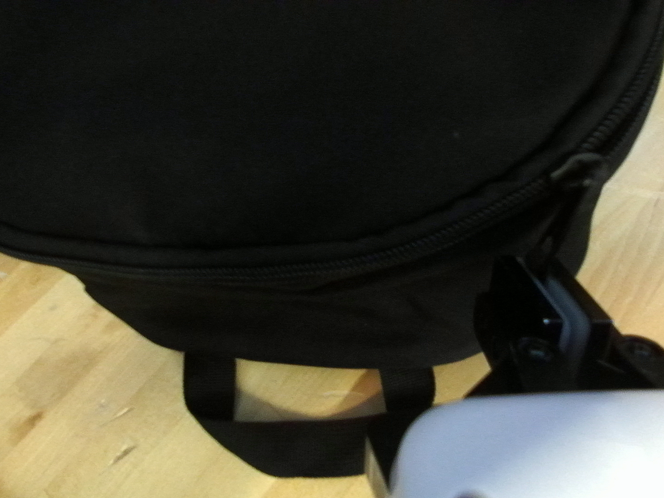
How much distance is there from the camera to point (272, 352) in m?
0.224

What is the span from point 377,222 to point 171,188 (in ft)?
0.214

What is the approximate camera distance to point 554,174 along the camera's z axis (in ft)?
0.427

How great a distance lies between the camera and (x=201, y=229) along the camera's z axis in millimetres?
147

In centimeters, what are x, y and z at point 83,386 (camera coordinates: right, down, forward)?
(-13.2, 7.3, 25.8)

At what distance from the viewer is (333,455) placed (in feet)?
0.733

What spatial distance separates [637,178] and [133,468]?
0.306m

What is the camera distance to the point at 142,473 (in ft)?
0.781

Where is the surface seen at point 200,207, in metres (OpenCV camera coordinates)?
(-0.040, -0.012, 0.148)

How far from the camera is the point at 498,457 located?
0.071 m

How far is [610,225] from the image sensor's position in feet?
0.851

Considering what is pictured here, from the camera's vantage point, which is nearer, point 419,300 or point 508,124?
point 508,124

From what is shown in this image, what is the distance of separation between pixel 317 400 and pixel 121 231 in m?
0.134

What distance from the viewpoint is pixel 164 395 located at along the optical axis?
9.89 inches

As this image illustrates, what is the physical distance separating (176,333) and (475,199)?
6.05 inches

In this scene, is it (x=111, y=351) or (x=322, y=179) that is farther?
(x=111, y=351)

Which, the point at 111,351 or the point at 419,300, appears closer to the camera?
the point at 419,300

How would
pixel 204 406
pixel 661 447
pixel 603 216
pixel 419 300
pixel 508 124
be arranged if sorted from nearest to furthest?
pixel 661 447, pixel 508 124, pixel 419 300, pixel 204 406, pixel 603 216

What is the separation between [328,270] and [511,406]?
0.071m

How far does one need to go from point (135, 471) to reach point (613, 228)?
276 millimetres

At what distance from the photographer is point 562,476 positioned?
0.068 metres

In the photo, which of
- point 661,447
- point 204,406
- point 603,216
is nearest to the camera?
point 661,447

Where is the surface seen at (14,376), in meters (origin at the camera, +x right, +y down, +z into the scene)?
(-0.172, 0.069, 0.264)
